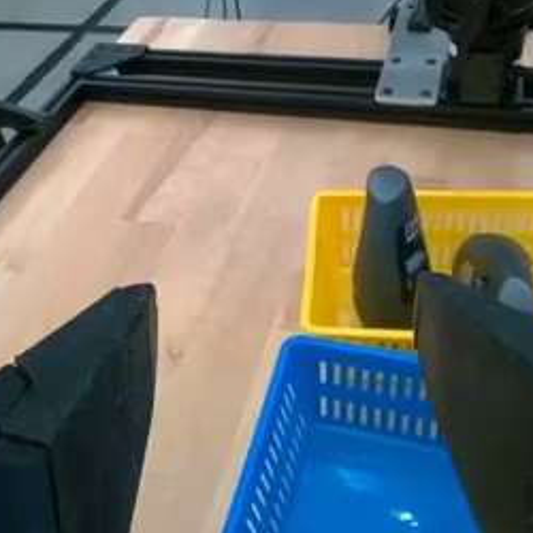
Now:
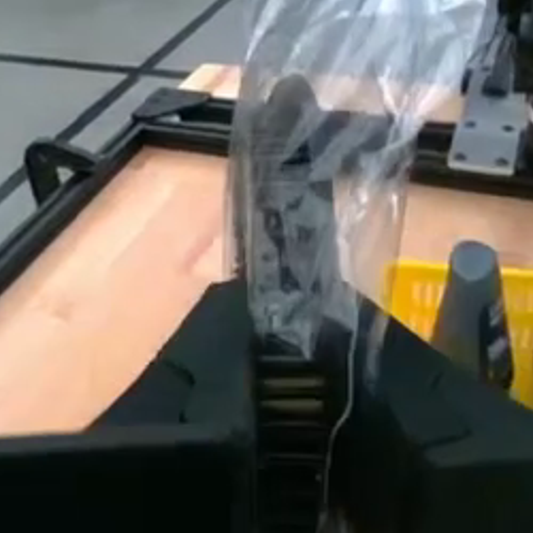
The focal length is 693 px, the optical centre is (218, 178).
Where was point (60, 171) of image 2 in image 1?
[4, 131]
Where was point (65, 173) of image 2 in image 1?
[8, 133]
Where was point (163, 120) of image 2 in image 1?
[101, 75]
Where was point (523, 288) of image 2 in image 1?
[441, 208]
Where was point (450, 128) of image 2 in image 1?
[378, 65]
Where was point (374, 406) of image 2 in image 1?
on the gripper
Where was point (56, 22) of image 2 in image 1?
out of view
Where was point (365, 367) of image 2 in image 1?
on the gripper
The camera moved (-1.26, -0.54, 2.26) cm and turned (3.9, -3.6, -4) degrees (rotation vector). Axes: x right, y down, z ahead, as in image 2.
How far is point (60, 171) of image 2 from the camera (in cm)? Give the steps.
In image 1: (4, 131)
Lens distortion: small
With the camera's turn undone = (4, 131) rotated by (-3.9, 3.6, 4) degrees = (53, 166)
Disparity in x = 53 - 60 = -7 px, too small to triangulate
Depth ≈ 62.4 cm
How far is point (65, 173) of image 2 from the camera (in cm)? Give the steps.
In image 1: (8, 133)
Lens distortion: small
With the camera's turn undone = (8, 133) rotated by (-3.9, 3.6, 4) degrees = (57, 168)
Disparity in x = 57 - 65 = -8 px, too small to triangulate
Depth ≈ 62.4 cm
